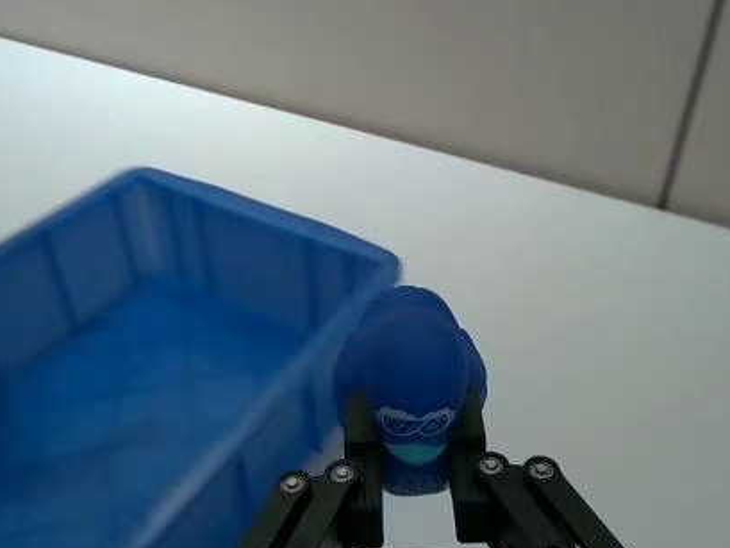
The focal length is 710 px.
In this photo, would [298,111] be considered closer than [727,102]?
No

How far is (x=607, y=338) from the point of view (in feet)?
1.299

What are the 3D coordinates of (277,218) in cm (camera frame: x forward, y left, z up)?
(36.2, 4.4, 2.9)

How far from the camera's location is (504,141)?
21.23 inches

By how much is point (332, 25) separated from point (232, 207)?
25.3 centimetres

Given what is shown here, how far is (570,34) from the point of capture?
46.8 cm

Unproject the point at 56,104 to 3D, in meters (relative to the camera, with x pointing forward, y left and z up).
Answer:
(0.623, 0.274, 0.151)

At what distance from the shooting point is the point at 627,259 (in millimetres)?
451

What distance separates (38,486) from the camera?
0.320m

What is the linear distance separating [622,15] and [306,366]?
12.80 inches

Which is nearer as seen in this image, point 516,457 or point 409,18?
point 516,457

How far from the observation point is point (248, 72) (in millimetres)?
625

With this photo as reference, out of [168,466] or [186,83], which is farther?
[186,83]

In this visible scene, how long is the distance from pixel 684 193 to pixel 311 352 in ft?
1.096

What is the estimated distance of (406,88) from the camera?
55.6cm

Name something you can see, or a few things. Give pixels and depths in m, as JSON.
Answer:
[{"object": "small blue doll", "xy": [413, 370], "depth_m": 0.157}]

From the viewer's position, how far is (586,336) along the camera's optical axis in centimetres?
39.8

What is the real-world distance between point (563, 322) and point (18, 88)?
53.5cm
